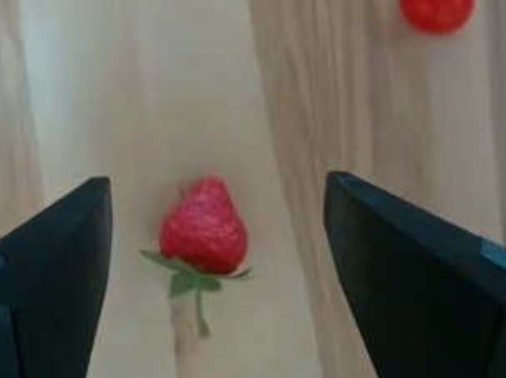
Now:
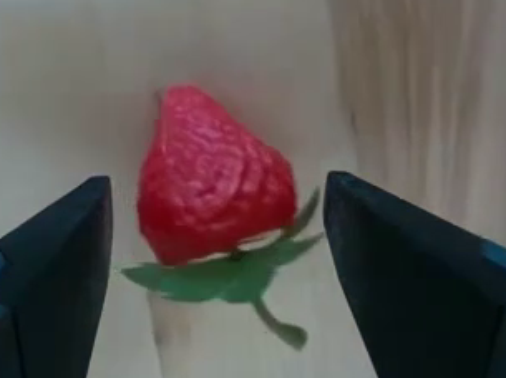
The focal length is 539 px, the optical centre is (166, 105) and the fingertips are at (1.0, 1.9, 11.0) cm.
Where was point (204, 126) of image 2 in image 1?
[205, 197]
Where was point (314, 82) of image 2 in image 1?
[265, 178]
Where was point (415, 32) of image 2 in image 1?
[315, 151]
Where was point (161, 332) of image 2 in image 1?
[180, 342]
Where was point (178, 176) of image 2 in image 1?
[193, 220]
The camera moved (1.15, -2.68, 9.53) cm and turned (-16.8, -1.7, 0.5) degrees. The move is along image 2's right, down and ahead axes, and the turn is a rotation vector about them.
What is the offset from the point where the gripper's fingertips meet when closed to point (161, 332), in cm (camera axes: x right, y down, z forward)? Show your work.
Match in image 1: (180, 342)
Lens distortion: small
Corrected for the turn = (180, 342) rotated by (16.8, 1.7, -0.5) degrees = (196, 171)
Disparity in y = 171 - 332 = -161 px
Pixels from centre = 171 - 105 = 66 px
Depth = (focal length * move down - pixels from centre * move ahead) / disparity = (539 * (-2.68) - 66 * 9.53) / (-161) = (-1444.52 - 628.98) / (-161) = -2073.5 / (-161) = 12.9 cm
Right of the camera = (x - centre x) * depth / focal length = (161 - 166) * 12.9 / 539 = -0.1 cm
Down from the camera = (y - centre y) * depth / focal length = (332 - 105) * 12.9 / 539 = 5.4 cm
Offset = (right, down, depth) - fingertips = (-0.1, 5.4, 12.9) - (1.0, 1.9, 11.0) = (-1.1, 3.5, 1.9) cm
Would the fingertips close on that exact spot? no
